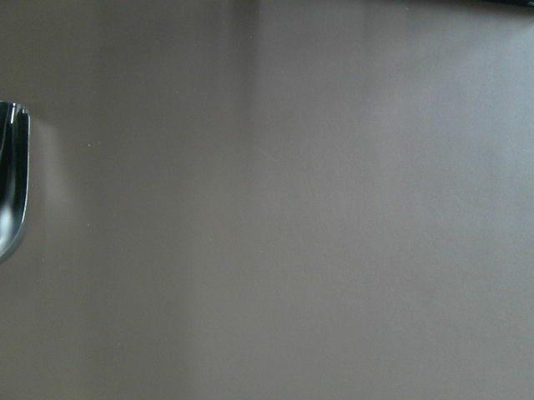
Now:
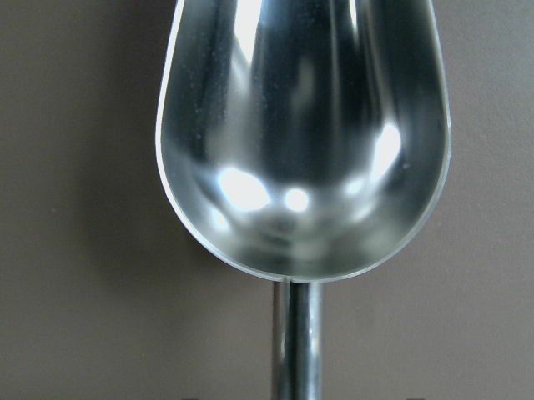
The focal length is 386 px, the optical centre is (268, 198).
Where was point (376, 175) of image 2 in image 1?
out of view
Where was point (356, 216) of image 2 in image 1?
out of view
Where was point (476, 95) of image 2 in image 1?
[84, 201]
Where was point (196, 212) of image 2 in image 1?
out of view
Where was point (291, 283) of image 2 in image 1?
out of view
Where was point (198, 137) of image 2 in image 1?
out of view
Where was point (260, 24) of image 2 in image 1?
out of view
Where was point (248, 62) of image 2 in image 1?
out of view
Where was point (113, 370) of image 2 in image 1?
out of view
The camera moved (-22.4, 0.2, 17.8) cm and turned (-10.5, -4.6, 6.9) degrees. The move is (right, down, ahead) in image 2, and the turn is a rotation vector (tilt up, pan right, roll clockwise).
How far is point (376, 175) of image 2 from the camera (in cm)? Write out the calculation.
Match in image 1: out of view, so can't triangulate
Depth ~ 13.7 cm
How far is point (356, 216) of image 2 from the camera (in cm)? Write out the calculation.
Match in image 1: out of view, so can't triangulate
Depth ~ 13.4 cm
